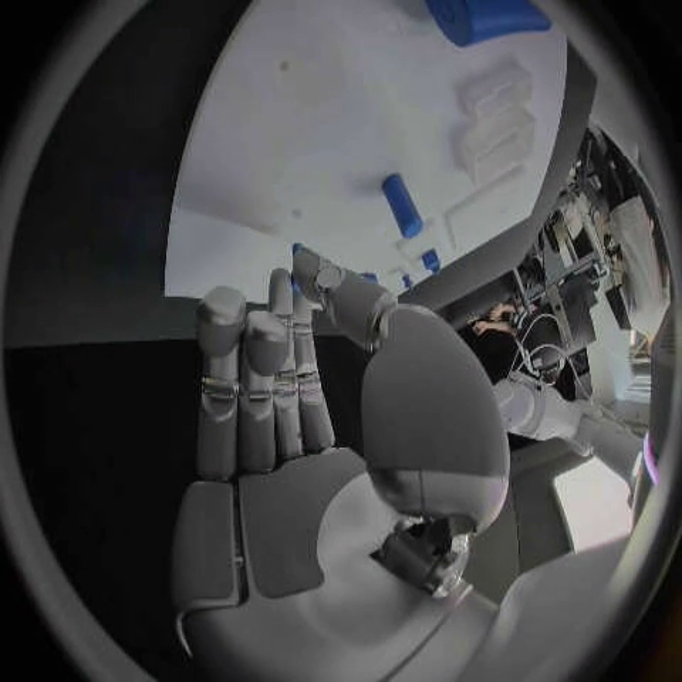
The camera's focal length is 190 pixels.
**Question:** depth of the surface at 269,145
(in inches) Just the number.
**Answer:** 3.2

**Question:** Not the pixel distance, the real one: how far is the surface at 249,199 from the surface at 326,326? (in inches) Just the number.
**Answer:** 12.4

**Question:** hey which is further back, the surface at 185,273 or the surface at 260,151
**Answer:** surface at 185,273

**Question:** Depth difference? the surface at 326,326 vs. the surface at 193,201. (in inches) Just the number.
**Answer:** 12.8

